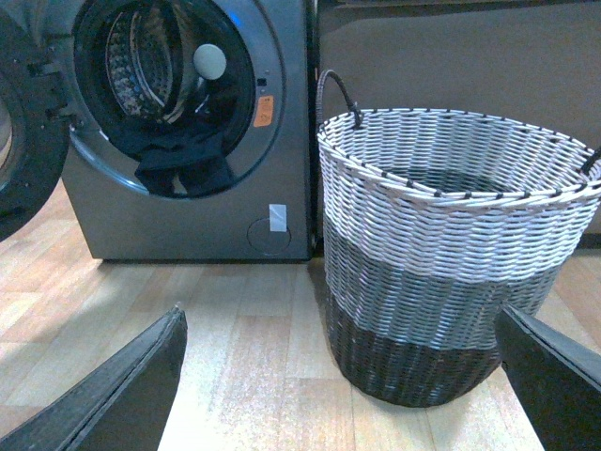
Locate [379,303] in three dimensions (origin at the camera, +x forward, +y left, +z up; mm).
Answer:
(553, -117, -109)

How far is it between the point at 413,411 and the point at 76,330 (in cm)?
72.5

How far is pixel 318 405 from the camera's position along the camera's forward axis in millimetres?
652

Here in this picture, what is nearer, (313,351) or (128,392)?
(128,392)

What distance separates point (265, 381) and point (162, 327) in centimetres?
66.7

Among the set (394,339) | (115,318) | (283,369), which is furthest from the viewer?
(115,318)

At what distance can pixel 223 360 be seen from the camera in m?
0.748

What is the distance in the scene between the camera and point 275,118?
2.570 feet

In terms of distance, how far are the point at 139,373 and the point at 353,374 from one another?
2.138ft

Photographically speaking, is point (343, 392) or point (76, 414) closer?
point (76, 414)

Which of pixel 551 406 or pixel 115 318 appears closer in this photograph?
pixel 551 406

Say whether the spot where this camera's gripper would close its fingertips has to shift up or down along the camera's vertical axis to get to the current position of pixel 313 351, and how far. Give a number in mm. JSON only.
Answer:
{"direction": "down", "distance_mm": 226}

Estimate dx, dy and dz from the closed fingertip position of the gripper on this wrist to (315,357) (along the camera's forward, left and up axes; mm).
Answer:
(649, -23, -233)

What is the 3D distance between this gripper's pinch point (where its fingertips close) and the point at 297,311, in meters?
0.780

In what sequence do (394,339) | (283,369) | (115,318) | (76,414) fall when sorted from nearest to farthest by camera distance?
(76,414) < (394,339) < (283,369) < (115,318)

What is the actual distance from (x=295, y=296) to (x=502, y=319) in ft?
2.682

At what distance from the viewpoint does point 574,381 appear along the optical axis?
2.90 inches

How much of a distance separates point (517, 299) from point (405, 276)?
0.156 meters

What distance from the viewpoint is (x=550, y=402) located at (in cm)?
7.8

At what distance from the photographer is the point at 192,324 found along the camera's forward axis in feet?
2.728

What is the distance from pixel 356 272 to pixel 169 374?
0.484 metres

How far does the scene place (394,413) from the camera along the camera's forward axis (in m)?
0.636

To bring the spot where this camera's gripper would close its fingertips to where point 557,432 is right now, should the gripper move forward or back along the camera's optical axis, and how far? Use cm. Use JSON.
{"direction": "back", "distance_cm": 2.4}

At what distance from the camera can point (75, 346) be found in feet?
2.587

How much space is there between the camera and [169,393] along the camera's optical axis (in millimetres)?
89

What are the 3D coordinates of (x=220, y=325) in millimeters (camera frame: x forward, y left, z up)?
(830, 179, -212)

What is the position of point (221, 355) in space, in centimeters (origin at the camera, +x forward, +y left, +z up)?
(75.9, 16.2, -25.5)
